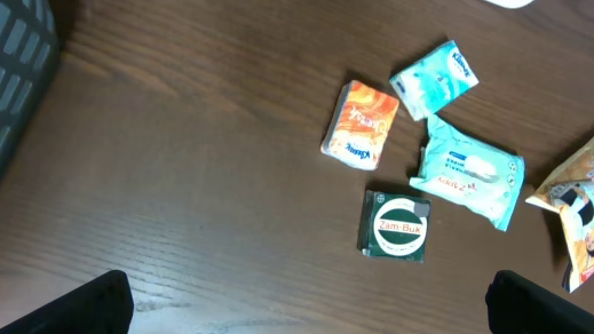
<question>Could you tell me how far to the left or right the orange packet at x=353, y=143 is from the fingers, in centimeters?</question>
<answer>4 cm to the right</answer>
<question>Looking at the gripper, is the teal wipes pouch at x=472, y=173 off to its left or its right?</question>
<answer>Right</answer>
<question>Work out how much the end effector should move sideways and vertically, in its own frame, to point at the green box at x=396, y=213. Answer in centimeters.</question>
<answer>9 cm to the right / 13 cm down</answer>
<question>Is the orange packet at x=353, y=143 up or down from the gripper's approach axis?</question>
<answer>Down</answer>
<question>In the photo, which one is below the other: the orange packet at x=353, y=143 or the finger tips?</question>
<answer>The finger tips</answer>
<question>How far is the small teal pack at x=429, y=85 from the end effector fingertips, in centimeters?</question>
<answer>32 cm</answer>
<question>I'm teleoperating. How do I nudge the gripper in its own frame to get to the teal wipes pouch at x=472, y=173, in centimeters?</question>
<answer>17 cm to the right / 10 cm down / 26 cm forward</answer>
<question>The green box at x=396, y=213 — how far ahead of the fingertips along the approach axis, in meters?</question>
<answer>0.23 m</answer>
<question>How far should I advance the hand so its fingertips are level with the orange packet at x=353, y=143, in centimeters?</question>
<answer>25 cm</answer>
